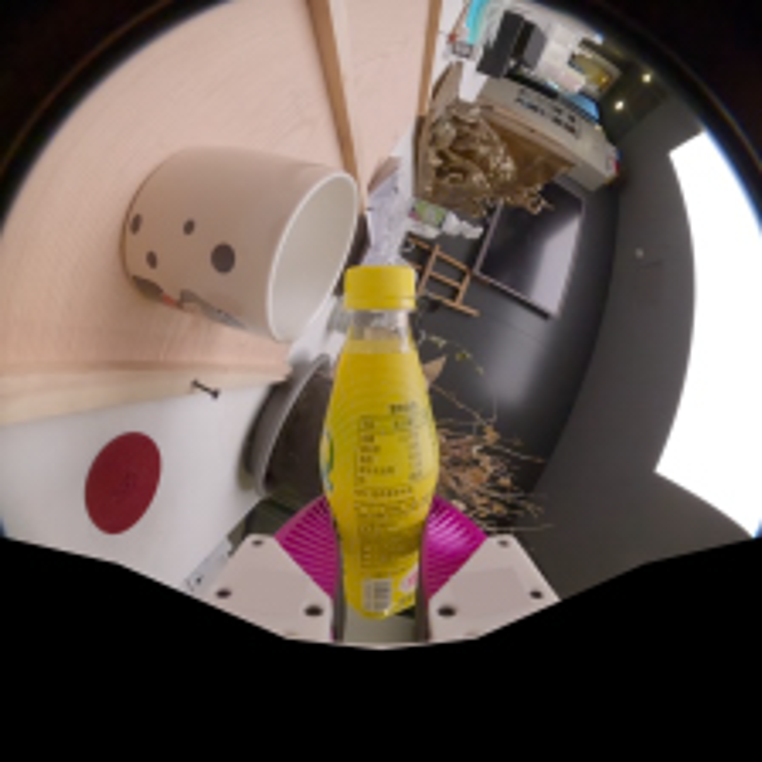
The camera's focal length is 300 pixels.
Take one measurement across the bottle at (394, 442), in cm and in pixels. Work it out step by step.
Real size ≈ 4.5 cm
Edges: (321, 442), (437, 442)
Size in pixels = 437 - 321 = 116 px
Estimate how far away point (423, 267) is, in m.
2.483
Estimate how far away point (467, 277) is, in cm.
241.5
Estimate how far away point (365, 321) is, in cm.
10.7
